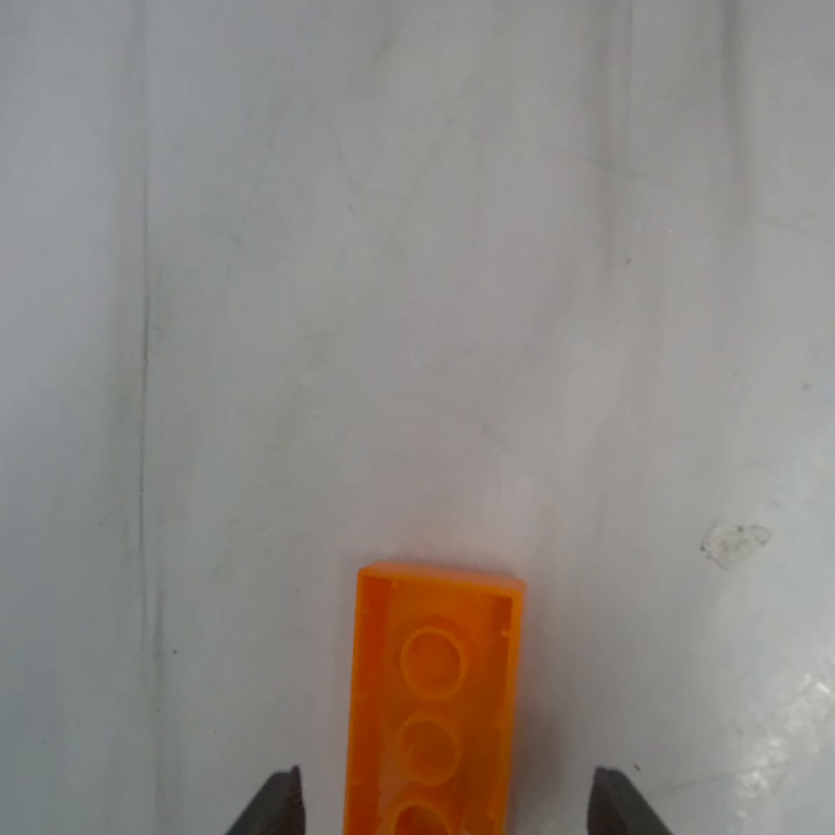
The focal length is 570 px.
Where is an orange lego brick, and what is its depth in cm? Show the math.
Location: (436, 619)
Endpoints: (349, 747), (510, 760)
Apparent size = √((510 - 349)² + (760 - 747)²) = 162 px
Physical size ≈ 3.1 cm
Distance from the camera = focal length × physical size / apparent size = 570 × 3.1 / 162 = 10.9 cm
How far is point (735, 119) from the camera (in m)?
0.101
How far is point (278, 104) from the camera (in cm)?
12.3
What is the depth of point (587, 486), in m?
0.111
